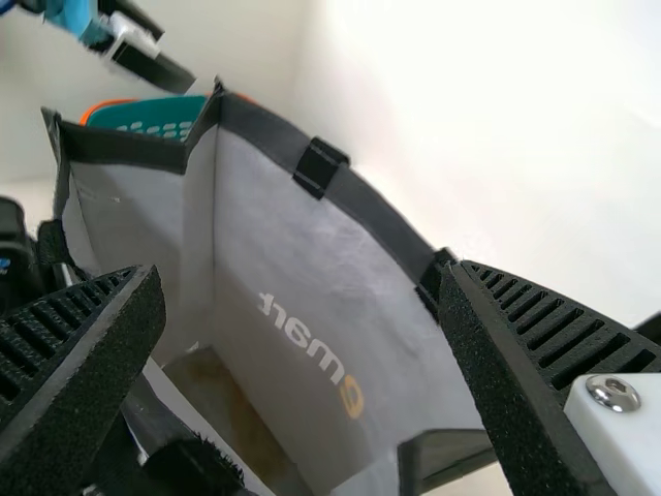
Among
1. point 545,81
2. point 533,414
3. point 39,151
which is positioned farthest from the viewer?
point 39,151

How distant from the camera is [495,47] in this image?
0.570m

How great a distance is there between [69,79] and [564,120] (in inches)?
32.74

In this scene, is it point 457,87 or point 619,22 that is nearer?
point 619,22

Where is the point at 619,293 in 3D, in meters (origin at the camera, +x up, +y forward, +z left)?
(-0.061, 0.527, -0.378)

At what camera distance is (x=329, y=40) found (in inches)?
33.78

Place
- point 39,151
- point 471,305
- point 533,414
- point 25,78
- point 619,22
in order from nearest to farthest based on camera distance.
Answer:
point 533,414 < point 471,305 < point 619,22 < point 25,78 < point 39,151

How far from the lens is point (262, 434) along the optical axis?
51.1cm

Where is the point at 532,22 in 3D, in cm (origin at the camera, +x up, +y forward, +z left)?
(29.2, 52.1, -26.1)

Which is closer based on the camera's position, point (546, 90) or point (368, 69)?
point (546, 90)

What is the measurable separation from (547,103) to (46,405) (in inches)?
24.20

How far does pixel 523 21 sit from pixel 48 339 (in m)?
0.632

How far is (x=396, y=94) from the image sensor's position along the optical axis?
29.40 inches

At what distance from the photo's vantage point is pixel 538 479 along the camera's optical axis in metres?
0.063

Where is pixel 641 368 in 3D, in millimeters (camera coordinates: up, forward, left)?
(-22, 72, -56)

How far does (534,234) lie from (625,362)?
1.931ft

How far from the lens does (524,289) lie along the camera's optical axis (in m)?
0.095

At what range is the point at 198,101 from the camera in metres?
0.863

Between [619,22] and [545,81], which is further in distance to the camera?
[545,81]

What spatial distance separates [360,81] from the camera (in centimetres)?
81.5

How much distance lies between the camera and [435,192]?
29.02 inches

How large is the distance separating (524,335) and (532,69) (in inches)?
22.52

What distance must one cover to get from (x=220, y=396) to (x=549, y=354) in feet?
1.699
